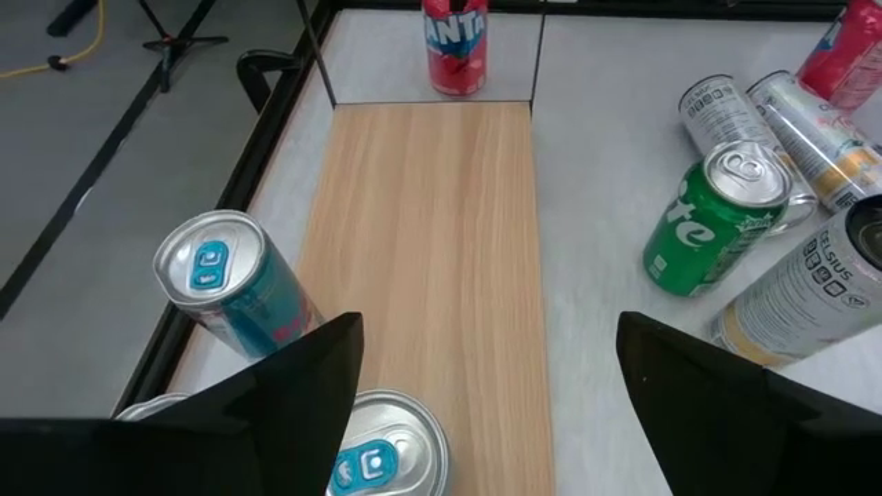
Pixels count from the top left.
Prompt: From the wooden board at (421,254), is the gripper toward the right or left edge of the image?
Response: right

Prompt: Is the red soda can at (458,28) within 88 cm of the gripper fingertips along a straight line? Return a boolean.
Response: true

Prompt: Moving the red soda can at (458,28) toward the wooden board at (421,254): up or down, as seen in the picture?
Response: down

